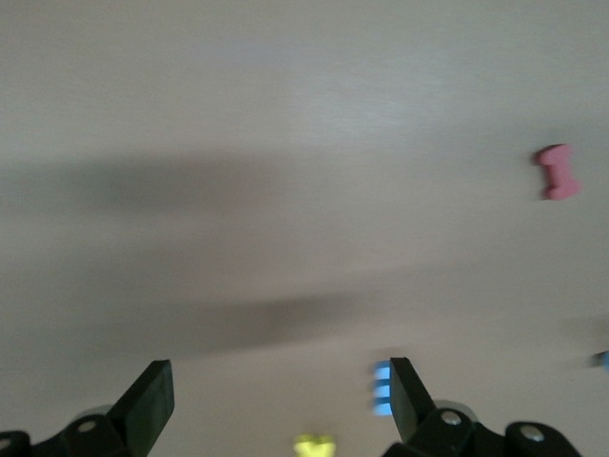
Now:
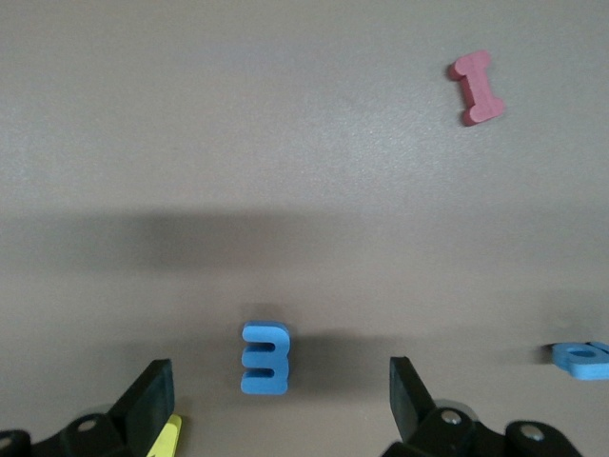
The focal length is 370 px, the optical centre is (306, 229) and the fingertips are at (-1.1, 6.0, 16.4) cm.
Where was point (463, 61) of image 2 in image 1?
[548, 154]
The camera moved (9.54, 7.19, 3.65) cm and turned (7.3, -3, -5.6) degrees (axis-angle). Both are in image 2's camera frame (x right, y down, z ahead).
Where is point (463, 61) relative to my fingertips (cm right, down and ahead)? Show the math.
Match in image 1: (548, 154)
Lens distortion: small
With the camera's turn undone = (548, 154) rotated by (-7.3, 3, 5.6) degrees = (577, 225)
Disparity in y = 225 - 61 = 164 px
Pixels from centre = 225 - 229 = -4 px
Depth = (focal length * move down - pixels from centre * move ahead) / disparity = (370 * 7.19 - (-4) * 3.65) / 164 = (2660.3 - (-14.6)) / 164 = 2674.9 / 164 = 16.3 cm
Right of the camera = (x - centre x) * depth / focal length = (463 - 306) * 16.3 / 370 = 6.9 cm
Down from the camera = (y - centre y) * depth / focal length = (61 - 229) * 16.3 / 370 = -7.4 cm
From the fingertips = (right, down, depth) - fingertips = (6.9, -7.4, 16.3) - (-1.1, 6.0, 16.4) = (8.0, -13.4, -0.1) cm
Between the fingers? no
